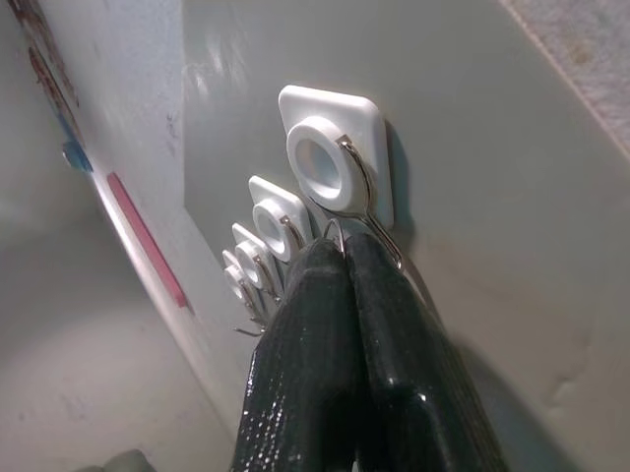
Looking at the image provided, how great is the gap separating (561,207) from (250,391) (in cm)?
5.8

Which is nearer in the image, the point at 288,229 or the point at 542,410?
the point at 542,410

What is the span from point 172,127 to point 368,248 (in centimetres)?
21.3

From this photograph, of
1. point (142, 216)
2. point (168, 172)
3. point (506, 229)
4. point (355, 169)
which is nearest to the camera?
point (506, 229)

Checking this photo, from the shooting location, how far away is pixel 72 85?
0.637m

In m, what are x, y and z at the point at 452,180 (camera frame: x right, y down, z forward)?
(0.029, -0.010, 0.083)

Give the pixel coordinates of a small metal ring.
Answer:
(333, 227)

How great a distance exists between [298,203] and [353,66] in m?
0.066

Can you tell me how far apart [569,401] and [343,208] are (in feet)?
0.224

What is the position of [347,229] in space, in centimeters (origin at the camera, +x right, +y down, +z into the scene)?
(1.0, 0.0, 12.2)

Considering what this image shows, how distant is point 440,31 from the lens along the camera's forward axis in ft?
0.230

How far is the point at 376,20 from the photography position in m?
0.080

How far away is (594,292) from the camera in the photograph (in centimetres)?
6.9

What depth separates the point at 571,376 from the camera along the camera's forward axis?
0.081 metres

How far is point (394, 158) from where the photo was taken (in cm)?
9.6

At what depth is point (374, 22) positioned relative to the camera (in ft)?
0.264

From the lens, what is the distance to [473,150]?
0.248 ft

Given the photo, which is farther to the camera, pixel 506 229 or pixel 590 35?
pixel 506 229
